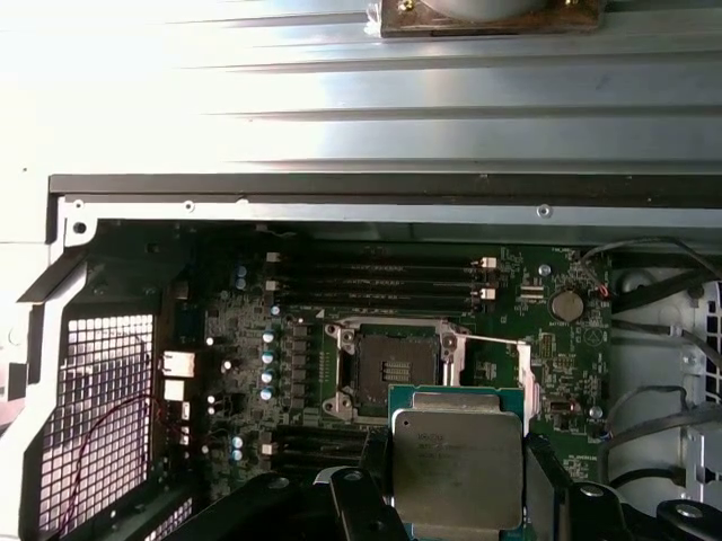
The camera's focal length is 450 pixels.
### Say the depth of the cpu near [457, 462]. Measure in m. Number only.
0.150

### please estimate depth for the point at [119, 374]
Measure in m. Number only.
0.270

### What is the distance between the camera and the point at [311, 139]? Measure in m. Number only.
0.343

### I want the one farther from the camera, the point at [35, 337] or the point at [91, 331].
point at [91, 331]

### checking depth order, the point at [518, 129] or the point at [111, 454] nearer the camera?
point at [111, 454]

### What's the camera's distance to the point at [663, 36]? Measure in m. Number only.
0.307

